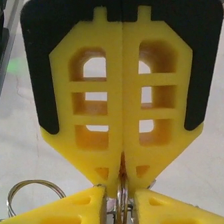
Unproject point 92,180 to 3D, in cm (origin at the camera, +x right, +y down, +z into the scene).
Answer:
(-0.7, 2.4, 9.3)

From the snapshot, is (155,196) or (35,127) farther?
(35,127)

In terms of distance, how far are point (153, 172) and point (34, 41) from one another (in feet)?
0.188

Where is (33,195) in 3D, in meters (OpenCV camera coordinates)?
(-0.079, 0.084, 0.265)

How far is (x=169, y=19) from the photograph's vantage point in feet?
0.218

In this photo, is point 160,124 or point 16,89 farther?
point 16,89

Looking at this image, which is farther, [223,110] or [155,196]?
[223,110]

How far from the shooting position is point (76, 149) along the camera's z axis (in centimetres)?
8.6

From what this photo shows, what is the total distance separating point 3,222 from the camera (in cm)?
6.8

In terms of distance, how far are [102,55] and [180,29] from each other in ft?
0.074

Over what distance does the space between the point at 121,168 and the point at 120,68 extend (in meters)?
0.037

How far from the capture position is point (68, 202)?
7.8 centimetres

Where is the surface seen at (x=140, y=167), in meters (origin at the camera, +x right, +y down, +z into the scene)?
(0.010, 0.019, 0.093)

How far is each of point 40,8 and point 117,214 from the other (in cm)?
7.5

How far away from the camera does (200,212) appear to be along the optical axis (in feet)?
0.236

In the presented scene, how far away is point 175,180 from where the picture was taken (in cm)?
29.9

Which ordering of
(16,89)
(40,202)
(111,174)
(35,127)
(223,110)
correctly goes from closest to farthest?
(111,174), (40,202), (35,127), (16,89), (223,110)

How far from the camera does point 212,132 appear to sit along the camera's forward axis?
0.361m

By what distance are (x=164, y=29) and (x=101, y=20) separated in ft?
0.055

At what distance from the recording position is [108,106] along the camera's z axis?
0.259ft

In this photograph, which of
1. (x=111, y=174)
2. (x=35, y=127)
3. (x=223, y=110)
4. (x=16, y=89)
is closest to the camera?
(x=111, y=174)

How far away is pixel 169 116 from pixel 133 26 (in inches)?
1.16

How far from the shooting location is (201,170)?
314 millimetres
